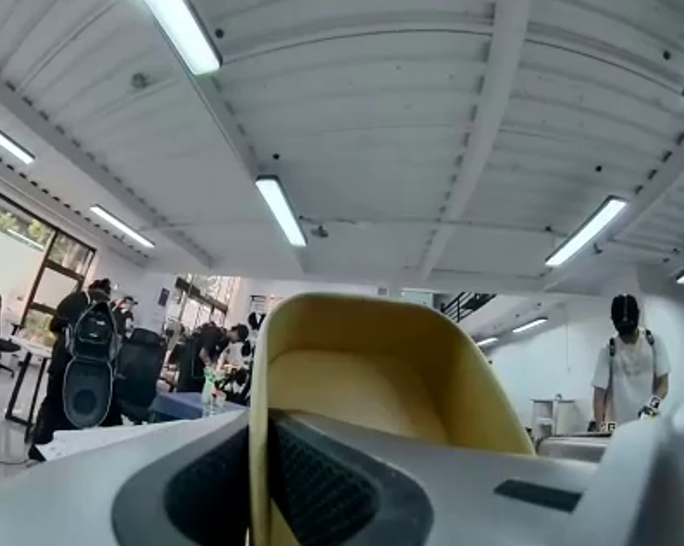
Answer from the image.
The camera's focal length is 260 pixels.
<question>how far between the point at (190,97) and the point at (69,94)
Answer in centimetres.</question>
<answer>123.7 centimetres</answer>
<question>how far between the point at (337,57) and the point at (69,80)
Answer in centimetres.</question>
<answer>222.2 centimetres</answer>
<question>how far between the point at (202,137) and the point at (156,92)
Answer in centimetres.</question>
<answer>58.3 centimetres</answer>
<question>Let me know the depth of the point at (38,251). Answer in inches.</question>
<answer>97.7 inches</answer>
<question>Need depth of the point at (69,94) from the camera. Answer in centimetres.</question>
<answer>123.3 centimetres</answer>
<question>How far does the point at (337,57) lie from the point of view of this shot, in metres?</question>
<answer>1.469 metres</answer>
